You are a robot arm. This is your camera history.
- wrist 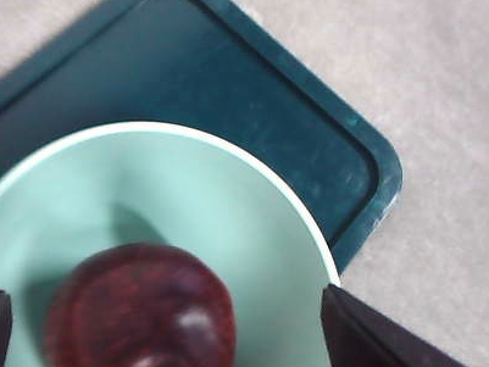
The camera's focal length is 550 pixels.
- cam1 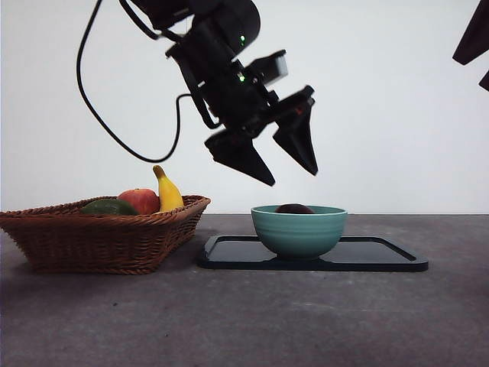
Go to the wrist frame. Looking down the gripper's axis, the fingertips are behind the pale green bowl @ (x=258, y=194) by 7.5cm.
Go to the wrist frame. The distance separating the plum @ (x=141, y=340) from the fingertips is 4.3cm.
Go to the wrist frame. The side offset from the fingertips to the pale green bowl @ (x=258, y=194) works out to 3.0cm to the right.
